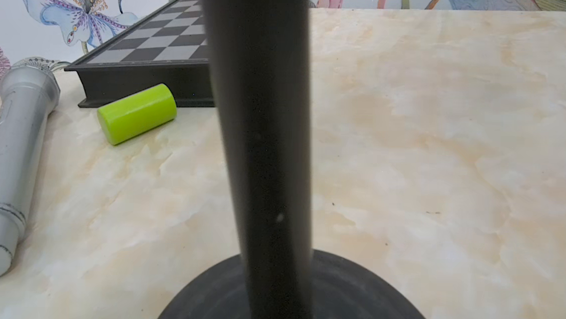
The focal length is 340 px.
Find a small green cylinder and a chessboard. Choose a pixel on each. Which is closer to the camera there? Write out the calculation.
Small green cylinder: pixel (140, 112), depth ≈ 26.8 cm
Chessboard: pixel (160, 51), depth ≈ 33.3 cm
Compare the depths: 26.8 < 33.3
Answer: small green cylinder
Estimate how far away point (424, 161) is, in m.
0.212
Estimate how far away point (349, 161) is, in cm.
22.1
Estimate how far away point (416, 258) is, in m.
0.157
